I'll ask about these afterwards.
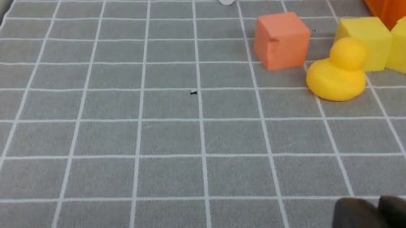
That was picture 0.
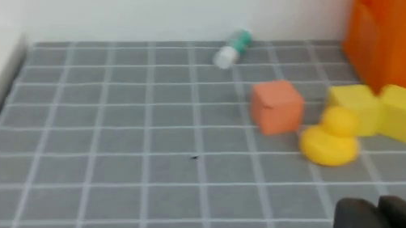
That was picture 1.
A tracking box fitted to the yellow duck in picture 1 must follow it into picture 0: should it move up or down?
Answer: up
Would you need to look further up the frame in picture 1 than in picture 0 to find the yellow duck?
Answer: no
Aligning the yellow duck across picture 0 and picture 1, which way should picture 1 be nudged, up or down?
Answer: up
